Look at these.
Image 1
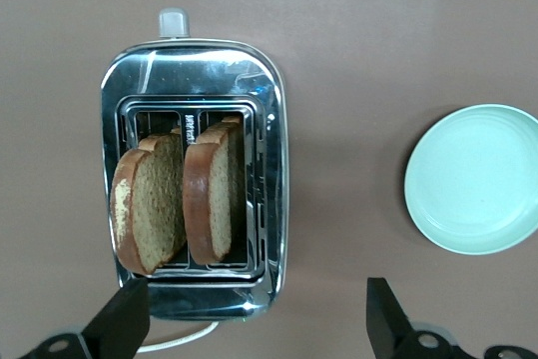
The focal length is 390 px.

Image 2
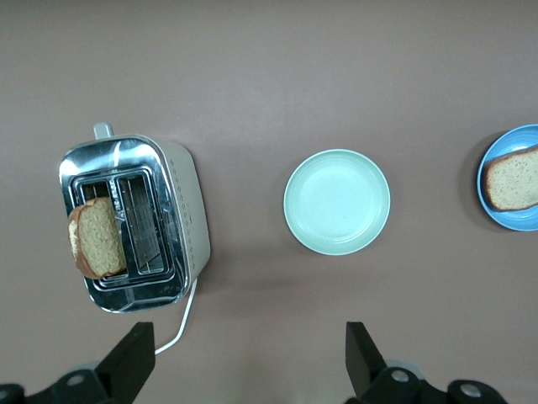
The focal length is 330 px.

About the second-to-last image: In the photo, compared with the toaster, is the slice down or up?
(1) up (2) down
2
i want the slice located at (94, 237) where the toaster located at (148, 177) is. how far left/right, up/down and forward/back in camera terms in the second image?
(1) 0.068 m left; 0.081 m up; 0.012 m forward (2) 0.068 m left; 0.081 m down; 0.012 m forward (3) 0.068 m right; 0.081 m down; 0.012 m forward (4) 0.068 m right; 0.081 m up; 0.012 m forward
4
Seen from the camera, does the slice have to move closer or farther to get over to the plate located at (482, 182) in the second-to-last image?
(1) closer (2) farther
2
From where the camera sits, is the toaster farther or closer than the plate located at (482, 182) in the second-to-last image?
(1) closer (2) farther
1
